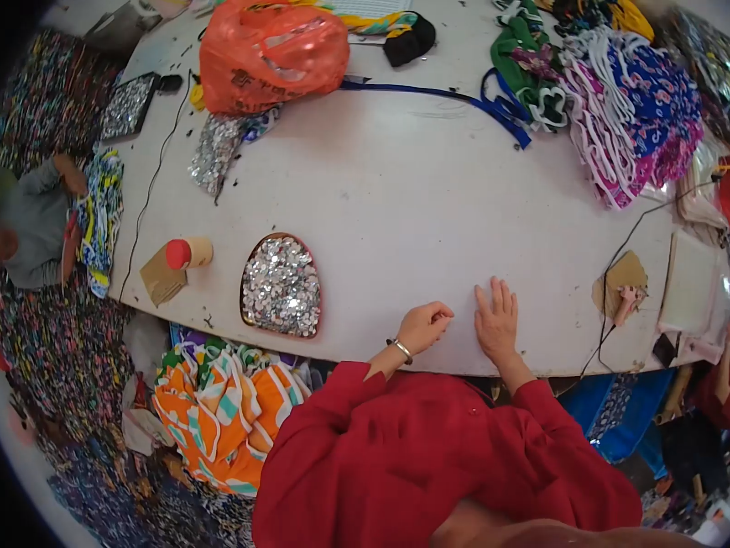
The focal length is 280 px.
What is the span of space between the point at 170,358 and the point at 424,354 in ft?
2.397

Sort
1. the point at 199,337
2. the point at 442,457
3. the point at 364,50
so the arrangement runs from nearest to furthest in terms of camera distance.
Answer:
the point at 442,457
the point at 364,50
the point at 199,337

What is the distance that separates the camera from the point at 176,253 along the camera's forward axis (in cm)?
49.0

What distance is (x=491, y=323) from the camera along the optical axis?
1.618 feet

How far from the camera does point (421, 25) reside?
412 mm

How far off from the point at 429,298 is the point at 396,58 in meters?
0.508

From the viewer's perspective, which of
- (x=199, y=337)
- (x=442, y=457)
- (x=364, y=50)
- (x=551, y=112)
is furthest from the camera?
(x=199, y=337)

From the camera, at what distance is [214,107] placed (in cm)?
47.1

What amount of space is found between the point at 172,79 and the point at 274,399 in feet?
2.993

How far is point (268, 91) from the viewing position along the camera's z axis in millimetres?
404

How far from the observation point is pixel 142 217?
1.985 feet

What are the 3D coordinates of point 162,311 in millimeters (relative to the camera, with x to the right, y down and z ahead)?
(-581, 110, 640)

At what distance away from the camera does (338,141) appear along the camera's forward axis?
20.60 inches

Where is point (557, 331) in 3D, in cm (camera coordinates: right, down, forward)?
(44.1, 13.7, 52.8)

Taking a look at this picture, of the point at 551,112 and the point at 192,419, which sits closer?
the point at 551,112

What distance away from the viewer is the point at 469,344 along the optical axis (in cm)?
56.0

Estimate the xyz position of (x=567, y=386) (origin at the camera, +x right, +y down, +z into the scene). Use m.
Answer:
(0.694, 0.405, 0.735)

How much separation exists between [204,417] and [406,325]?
458 millimetres

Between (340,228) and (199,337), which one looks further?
(199,337)

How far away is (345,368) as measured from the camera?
0.433m

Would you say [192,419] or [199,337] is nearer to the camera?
[192,419]

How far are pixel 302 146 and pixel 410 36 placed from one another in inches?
12.97

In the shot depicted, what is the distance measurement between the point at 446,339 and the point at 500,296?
0.474ft
